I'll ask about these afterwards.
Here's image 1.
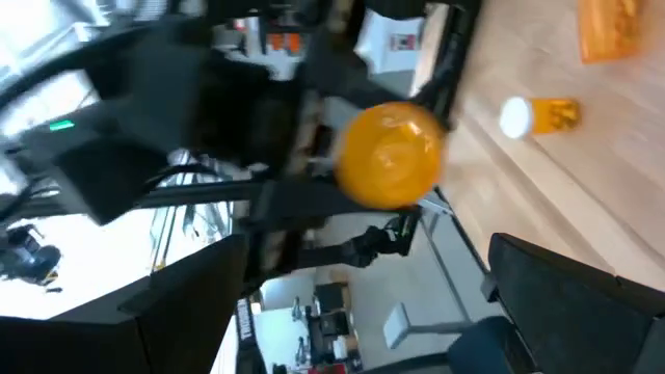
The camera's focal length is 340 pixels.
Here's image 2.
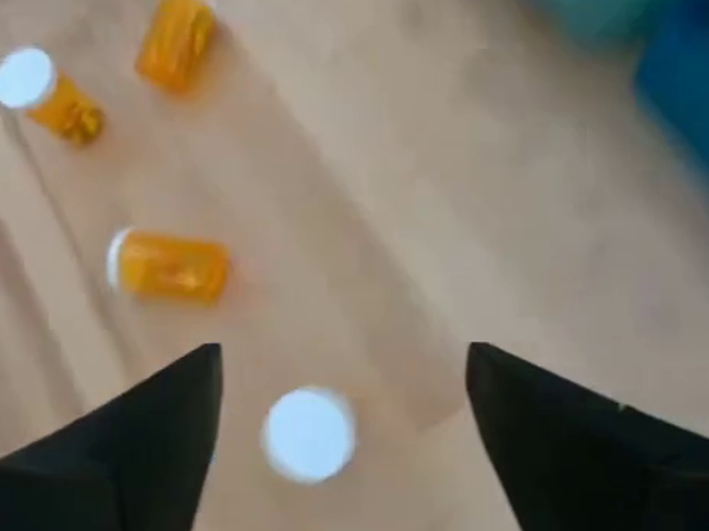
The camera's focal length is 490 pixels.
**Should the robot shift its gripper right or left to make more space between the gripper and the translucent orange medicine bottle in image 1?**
left

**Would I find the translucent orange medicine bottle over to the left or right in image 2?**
left

